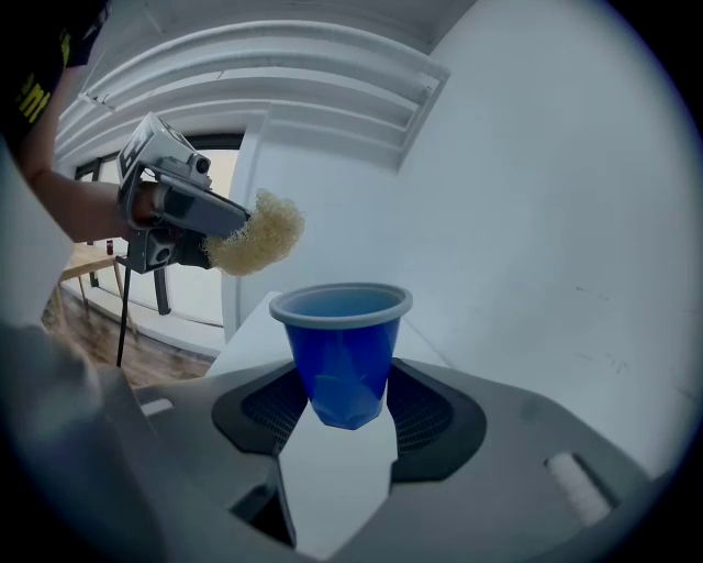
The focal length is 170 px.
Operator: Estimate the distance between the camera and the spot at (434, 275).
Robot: 22.5 inches.
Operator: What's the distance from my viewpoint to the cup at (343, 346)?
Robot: 2.5 inches.
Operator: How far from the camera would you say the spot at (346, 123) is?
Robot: 35.1 inches.
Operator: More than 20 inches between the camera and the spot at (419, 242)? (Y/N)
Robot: Y.
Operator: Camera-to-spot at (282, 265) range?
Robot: 41.1 inches.
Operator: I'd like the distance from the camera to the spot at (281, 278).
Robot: 41.8 inches.
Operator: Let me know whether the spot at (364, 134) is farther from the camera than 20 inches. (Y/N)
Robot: Y.
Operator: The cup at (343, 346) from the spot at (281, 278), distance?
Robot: 43.2 inches.
